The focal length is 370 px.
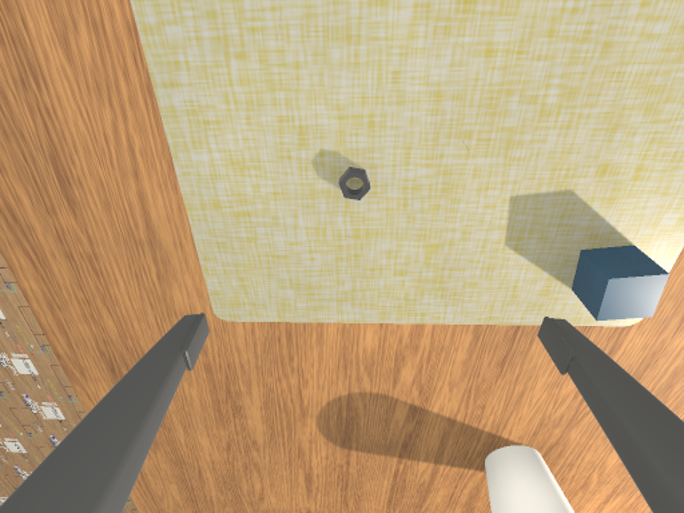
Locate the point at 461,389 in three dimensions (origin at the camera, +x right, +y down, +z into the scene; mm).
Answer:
(102, 113, 316)

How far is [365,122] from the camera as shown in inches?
7.93

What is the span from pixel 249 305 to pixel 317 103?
0.495 feet

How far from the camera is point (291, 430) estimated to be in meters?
0.357

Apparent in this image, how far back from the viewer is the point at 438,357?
296 millimetres

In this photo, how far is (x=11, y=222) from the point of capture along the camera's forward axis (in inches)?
9.62

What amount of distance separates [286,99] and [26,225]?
19.6cm

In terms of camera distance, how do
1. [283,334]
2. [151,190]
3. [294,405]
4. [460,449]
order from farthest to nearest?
[460,449] > [294,405] > [283,334] > [151,190]

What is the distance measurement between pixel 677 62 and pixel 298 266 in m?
0.230

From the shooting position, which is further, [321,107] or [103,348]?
[103,348]

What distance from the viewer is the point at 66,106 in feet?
0.667

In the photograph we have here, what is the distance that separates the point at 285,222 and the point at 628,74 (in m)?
0.198

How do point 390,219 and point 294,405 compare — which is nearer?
point 390,219

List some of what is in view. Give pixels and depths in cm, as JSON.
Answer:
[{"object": "nut", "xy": [354, 193], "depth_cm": 21.8}, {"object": "cup", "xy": [523, 482], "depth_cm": 32.4}, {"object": "block", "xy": [619, 282], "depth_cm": 21.3}]

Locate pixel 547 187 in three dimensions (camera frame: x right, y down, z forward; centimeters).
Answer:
(12.0, -4.0, 21.7)

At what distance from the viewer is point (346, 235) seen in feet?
0.786

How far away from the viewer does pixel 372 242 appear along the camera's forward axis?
0.242m

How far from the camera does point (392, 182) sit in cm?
21.9
